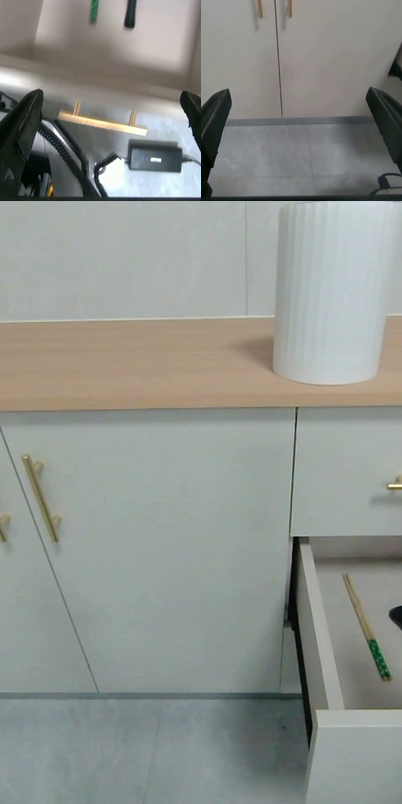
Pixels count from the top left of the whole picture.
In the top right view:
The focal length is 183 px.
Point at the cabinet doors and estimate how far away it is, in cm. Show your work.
Pixel: (332, 55)
Edge pixels: (279, 58), (393, 58)
Size in pixels = 393 − 279 = 114 px
Physical size ≈ 39.7 cm
Distance = focal length × physical size ÷ size in pixels = 183 × 39.7 ÷ 114 = 63.7 cm
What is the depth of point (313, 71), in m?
0.66
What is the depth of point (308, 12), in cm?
51.7
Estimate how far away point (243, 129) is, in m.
0.90
